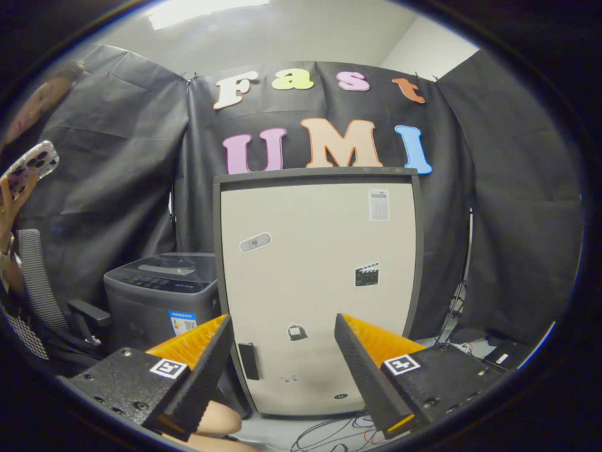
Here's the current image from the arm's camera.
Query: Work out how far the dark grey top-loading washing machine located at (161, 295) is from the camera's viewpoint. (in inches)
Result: I'd estimate 15.1 inches.
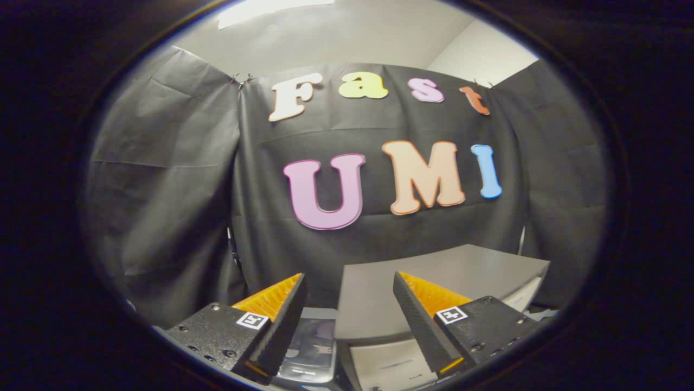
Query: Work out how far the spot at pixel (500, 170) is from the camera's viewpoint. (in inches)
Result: I'd estimate 21.2 inches.
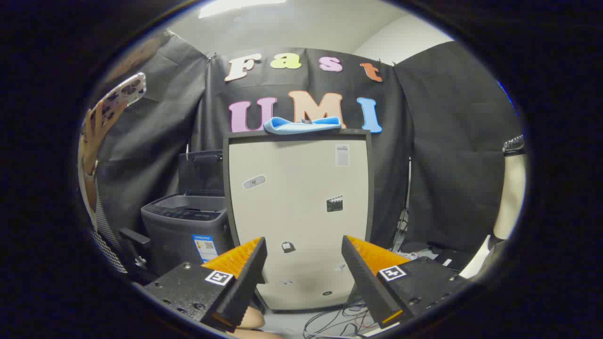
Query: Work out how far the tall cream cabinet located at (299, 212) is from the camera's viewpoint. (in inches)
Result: I'd estimate 15.6 inches.
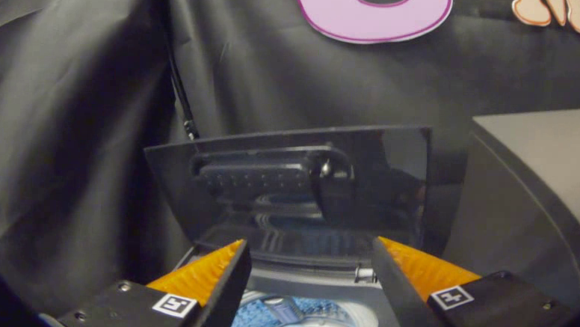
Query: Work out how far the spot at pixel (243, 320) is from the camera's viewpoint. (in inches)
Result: I'd estimate 11.5 inches.
